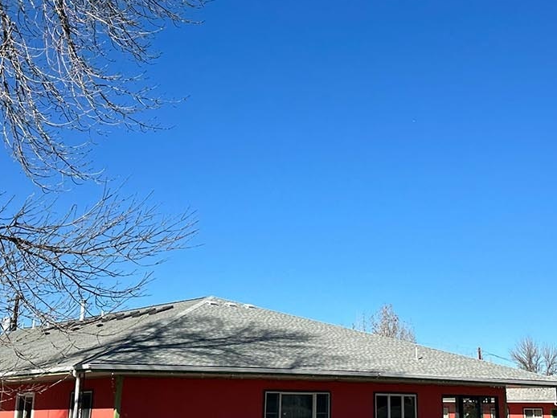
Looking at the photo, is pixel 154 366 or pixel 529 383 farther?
pixel 529 383

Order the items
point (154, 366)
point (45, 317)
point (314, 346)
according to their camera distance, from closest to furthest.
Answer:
point (45, 317), point (154, 366), point (314, 346)

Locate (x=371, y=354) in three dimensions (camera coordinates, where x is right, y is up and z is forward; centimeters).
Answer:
(305, -476, 2404)

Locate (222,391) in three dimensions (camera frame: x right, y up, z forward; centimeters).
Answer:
(-145, -475, 1934)

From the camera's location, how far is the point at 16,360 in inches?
875

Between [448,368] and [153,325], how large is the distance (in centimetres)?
958

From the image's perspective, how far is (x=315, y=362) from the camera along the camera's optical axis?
21243 mm

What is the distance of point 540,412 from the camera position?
40946 millimetres

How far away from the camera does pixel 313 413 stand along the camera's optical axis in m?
21.0

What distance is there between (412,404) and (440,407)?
1071 mm

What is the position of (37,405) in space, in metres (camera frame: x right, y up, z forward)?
(-6.86, -5.63, 21.49)

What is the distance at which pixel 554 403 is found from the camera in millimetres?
41539

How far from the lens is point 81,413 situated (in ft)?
63.4

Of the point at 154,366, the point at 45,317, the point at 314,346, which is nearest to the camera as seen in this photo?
the point at 45,317

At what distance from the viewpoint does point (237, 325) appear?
23913 mm

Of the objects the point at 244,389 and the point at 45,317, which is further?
the point at 244,389

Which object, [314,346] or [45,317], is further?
[314,346]

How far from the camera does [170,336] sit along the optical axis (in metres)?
21.1

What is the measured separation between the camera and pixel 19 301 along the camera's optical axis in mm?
8501

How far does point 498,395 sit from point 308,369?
27.6ft

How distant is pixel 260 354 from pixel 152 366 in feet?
13.9

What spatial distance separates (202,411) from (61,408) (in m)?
4.14

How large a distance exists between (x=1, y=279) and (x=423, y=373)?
16.6m
